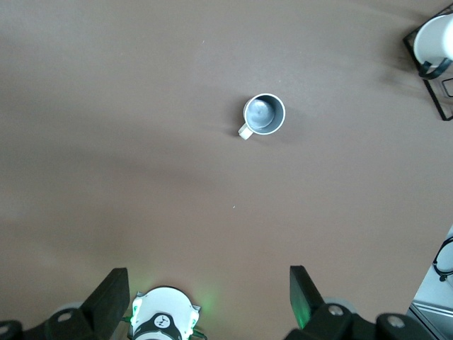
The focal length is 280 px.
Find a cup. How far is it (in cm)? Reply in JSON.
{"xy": [433, 42], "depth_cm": 50.9}
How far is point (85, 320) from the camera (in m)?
0.107
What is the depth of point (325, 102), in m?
0.646
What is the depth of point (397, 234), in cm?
73.0
